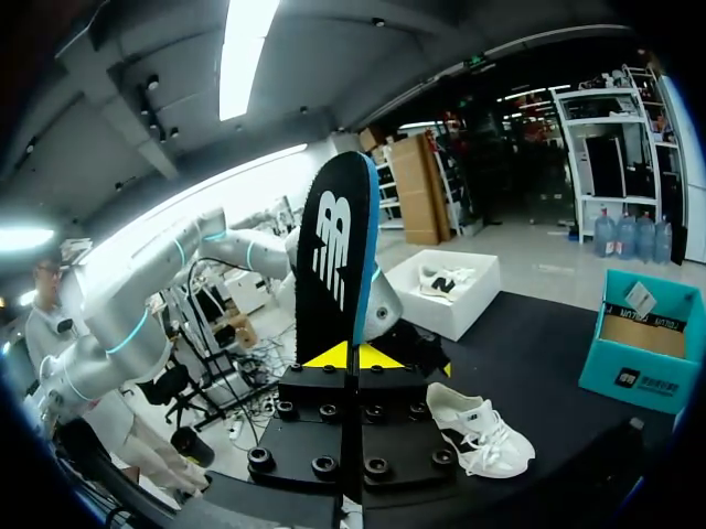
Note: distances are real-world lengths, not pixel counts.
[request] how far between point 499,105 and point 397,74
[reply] roughly 5.9 feet
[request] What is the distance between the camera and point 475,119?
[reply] Approximately 10.7 feet.
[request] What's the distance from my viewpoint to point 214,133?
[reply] It's 11.2 feet away.
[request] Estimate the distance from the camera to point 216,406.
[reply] Depth: 4.7 feet.
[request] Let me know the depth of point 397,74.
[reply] Estimated at 9.7 feet.
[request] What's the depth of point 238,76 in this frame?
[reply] That's 4.0 feet.
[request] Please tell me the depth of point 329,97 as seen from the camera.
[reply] That's 13.3 feet.
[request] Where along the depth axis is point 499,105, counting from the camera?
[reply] Estimated at 8.9 feet.
